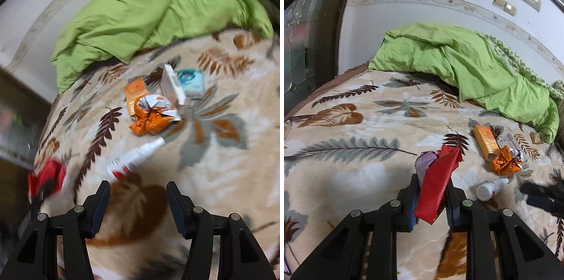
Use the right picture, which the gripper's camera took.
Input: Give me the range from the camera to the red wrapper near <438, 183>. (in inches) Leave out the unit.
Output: 3.4
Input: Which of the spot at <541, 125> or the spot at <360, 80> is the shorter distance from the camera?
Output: spot at <360, 80>
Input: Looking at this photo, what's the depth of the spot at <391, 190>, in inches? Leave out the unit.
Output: 7.0
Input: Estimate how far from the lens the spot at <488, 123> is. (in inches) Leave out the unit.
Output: 16.5
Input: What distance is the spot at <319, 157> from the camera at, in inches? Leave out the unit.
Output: 7.0
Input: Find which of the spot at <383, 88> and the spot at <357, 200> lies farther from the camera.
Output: spot at <383, 88>
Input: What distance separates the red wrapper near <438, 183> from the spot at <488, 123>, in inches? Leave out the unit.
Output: 15.9
